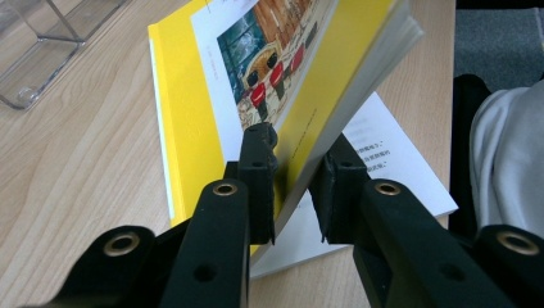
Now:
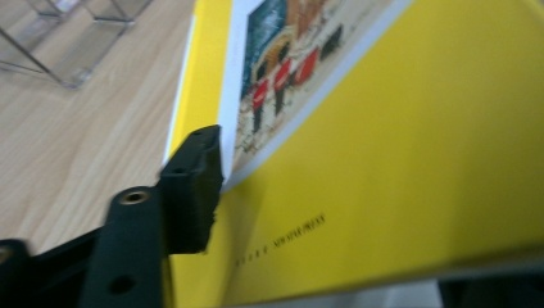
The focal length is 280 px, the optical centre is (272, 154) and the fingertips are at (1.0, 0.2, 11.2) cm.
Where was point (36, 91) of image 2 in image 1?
out of view
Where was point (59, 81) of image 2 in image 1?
[3, 100]
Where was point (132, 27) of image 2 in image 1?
[85, 47]
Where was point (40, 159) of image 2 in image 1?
out of view
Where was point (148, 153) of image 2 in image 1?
[118, 170]
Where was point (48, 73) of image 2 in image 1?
out of view
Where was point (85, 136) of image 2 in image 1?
[42, 158]
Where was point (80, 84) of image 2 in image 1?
[28, 104]
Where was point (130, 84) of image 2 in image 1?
[89, 103]
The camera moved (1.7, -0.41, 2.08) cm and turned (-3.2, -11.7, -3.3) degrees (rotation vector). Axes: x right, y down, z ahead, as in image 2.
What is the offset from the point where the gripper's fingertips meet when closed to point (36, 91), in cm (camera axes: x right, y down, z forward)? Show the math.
Match in image 1: out of view, so can't triangulate
Depth by eye ≈ 23.5 cm
Right of the camera ≈ -20.0 cm
Down from the camera ≈ -5.3 cm
Offset = (right, down, depth) - fingertips = (-20.0, -5.3, 23.5) - (1.0, 0.2, 11.2) = (-21.0, -5.5, 12.3) cm
Between the fingers? no
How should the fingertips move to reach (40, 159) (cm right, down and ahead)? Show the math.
Match in image 1: out of view, so can't triangulate
Depth by eye ≈ 19.3 cm
Right of the camera ≈ -16.2 cm
Down from the camera ≈ 0.4 cm
Offset = (right, down, depth) - fingertips = (-16.2, 0.4, 19.3) - (1.0, 0.2, 11.2) = (-17.2, 0.2, 8.1) cm
Between the fingers? no
